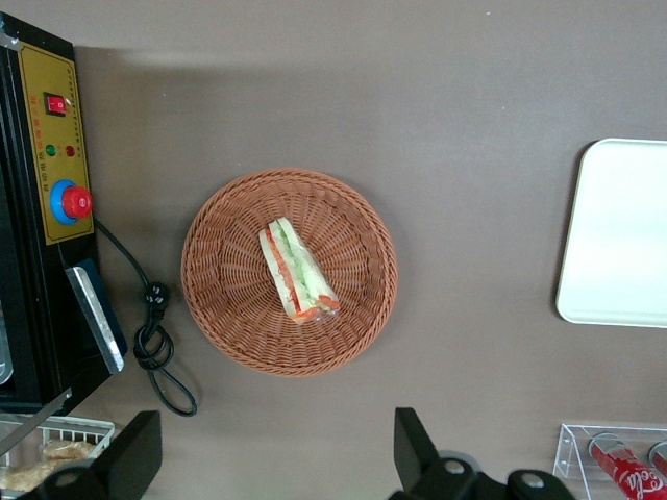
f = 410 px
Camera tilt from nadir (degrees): 12 deg
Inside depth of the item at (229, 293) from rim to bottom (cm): 4.2 centimetres
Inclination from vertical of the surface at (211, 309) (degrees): 35 deg
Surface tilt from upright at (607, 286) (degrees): 89 deg
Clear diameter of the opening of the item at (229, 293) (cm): 27.4 centimetres
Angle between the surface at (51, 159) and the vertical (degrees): 5 deg
